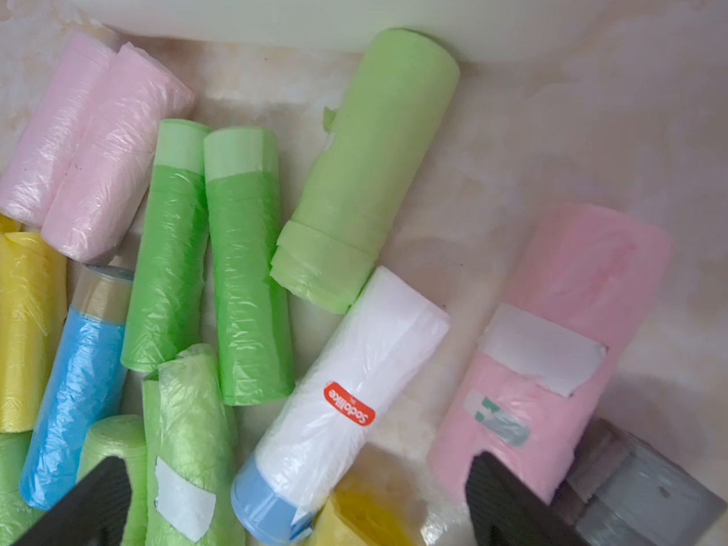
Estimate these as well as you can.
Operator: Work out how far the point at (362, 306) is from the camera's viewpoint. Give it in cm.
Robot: It's about 20.0 centimetres away.
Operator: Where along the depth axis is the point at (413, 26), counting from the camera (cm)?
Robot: Somewhere near 19.5 centimetres.
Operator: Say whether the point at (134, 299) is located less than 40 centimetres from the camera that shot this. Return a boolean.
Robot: true
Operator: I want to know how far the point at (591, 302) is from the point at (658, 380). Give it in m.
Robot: Around 0.077 metres, point to point.
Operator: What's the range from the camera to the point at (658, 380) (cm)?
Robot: It's roughly 21.7 centimetres from the lens.
